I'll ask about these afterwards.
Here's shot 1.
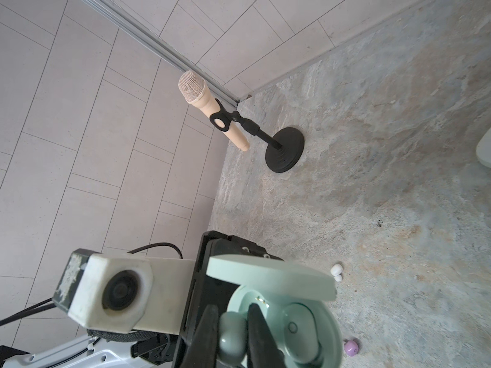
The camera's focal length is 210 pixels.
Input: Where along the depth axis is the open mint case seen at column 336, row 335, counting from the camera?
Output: The depth of the open mint case seen at column 336, row 335 is 9.0 cm.
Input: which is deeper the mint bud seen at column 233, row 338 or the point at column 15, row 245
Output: As for the mint bud seen at column 233, row 338 and the point at column 15, row 245, the farther away is the point at column 15, row 245.
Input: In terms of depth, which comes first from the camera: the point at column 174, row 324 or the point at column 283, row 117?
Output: Between the point at column 174, row 324 and the point at column 283, row 117, the lens is nearest to the point at column 174, row 324.
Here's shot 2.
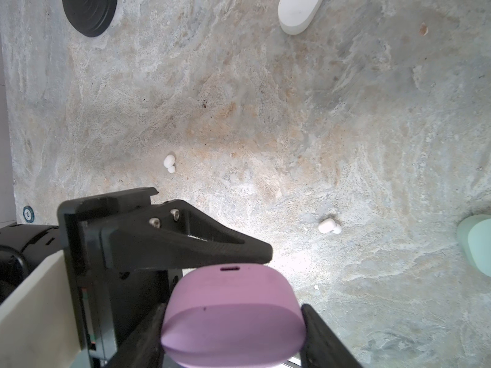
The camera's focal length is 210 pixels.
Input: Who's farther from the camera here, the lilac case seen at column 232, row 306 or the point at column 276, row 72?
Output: Given the lilac case seen at column 232, row 306 and the point at column 276, row 72, the farther one from the lens is the point at column 276, row 72.
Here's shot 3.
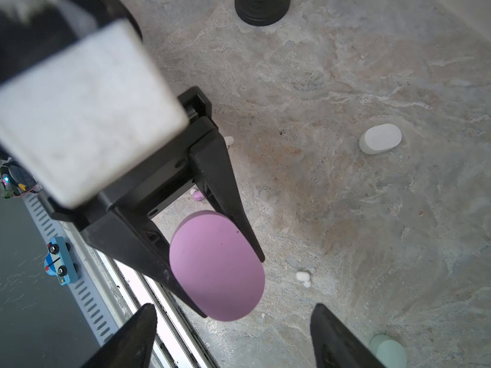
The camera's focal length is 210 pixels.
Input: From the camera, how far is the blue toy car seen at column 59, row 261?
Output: From the viewpoint of this photo, the blue toy car seen at column 59, row 261 is 32.2 cm away.
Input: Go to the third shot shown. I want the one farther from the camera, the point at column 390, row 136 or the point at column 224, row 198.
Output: Given the point at column 390, row 136 and the point at column 224, row 198, the farther one from the lens is the point at column 390, row 136.
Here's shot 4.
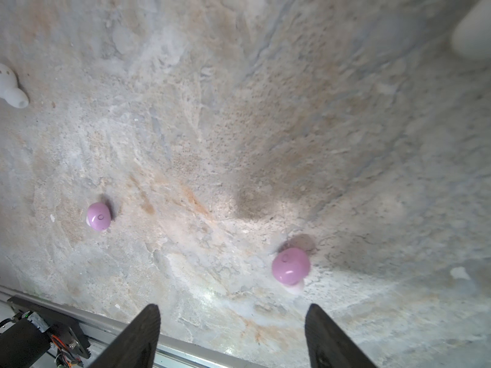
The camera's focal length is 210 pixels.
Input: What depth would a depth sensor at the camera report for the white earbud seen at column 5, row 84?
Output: From where the picture was taken, the white earbud seen at column 5, row 84 is about 13.4 cm away.
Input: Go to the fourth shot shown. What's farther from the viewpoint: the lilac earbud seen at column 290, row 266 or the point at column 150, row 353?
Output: Of the lilac earbud seen at column 290, row 266 and the point at column 150, row 353, the more remote from the camera is the lilac earbud seen at column 290, row 266.
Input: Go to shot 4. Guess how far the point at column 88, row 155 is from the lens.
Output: The point at column 88, row 155 sits 14.5 cm from the camera.
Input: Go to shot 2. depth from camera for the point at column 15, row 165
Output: Measured from the camera, the point at column 15, row 165 is 46.9 cm away.
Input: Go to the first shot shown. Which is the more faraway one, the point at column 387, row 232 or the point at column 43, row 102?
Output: Of the point at column 387, row 232 and the point at column 43, row 102, the more remote from the camera is the point at column 43, row 102.
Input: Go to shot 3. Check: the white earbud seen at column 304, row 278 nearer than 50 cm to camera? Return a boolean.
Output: true
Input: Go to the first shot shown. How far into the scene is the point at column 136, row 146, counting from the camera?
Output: The camera sees the point at column 136, row 146 at a depth of 65.8 cm.
